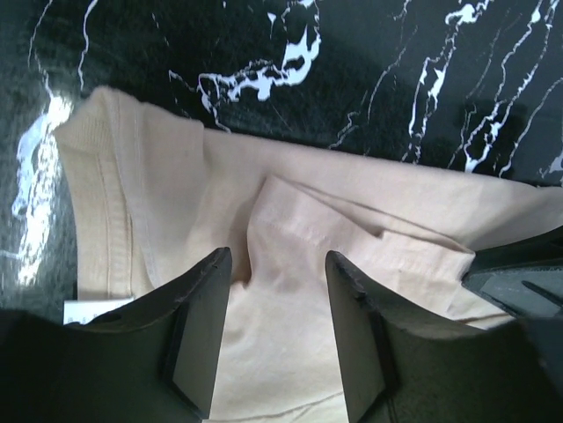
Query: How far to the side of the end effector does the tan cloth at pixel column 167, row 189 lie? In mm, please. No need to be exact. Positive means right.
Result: -51
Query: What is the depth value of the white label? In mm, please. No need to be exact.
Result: 164
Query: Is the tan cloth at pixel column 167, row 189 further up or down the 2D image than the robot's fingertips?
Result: up
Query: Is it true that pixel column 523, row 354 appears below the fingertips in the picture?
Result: yes
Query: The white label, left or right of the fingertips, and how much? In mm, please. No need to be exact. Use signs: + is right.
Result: -96
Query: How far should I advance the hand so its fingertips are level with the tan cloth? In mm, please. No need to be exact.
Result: 28
